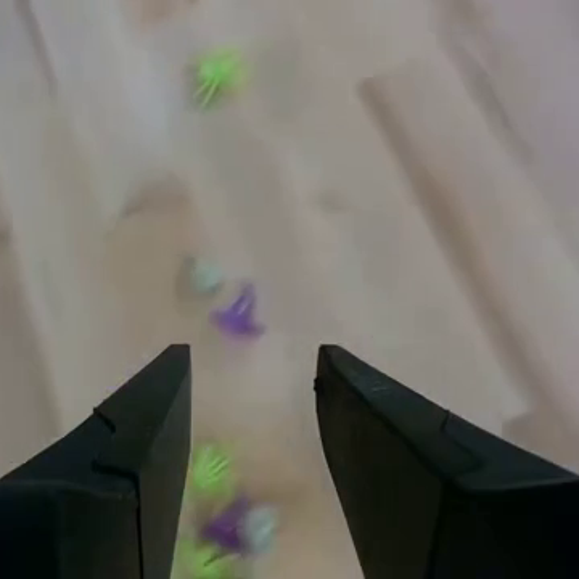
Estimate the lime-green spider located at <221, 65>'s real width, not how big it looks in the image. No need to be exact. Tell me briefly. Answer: Roughly 24 millimeters.
